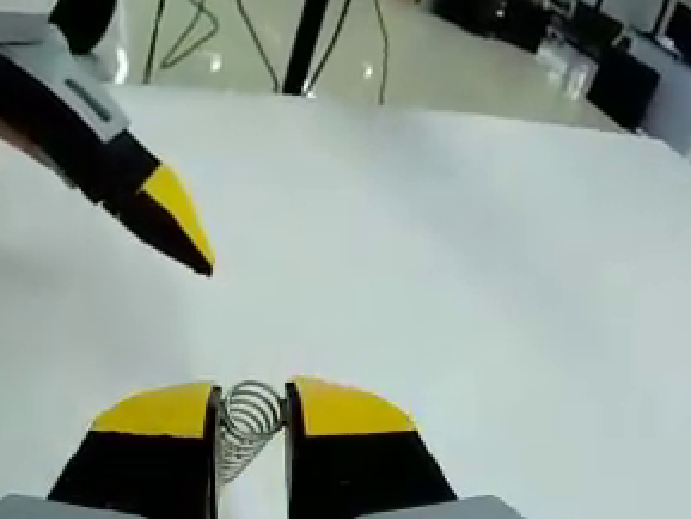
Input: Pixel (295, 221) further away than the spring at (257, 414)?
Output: yes
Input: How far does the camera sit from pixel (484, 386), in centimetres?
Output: I'd say 29.5 centimetres.
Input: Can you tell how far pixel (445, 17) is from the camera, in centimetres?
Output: Approximately 436.3 centimetres.
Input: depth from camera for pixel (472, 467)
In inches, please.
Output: 9.9 inches from the camera.
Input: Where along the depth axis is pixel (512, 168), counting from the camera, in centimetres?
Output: The camera is 53.7 centimetres from pixel (512, 168).
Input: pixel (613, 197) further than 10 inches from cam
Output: yes
